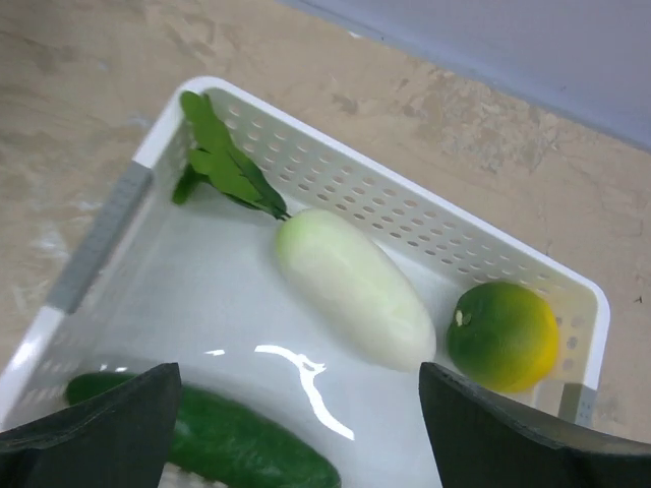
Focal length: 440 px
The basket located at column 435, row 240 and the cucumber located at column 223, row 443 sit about 184 millimetres from each other.
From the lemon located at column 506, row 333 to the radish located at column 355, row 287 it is 99 millimetres.
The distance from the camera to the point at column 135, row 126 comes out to 305 millimetres.
